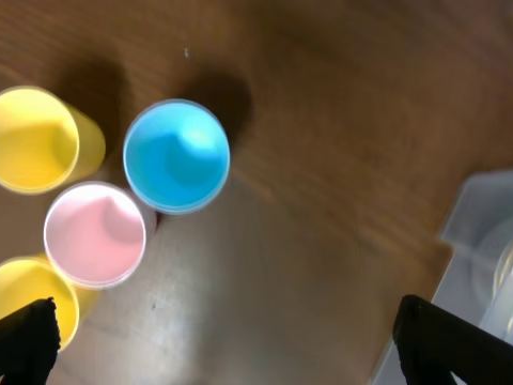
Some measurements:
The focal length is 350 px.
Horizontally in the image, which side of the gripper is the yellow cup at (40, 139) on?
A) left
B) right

A

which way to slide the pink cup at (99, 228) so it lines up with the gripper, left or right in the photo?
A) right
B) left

A

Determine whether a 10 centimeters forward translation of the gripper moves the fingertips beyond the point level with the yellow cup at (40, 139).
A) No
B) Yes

A

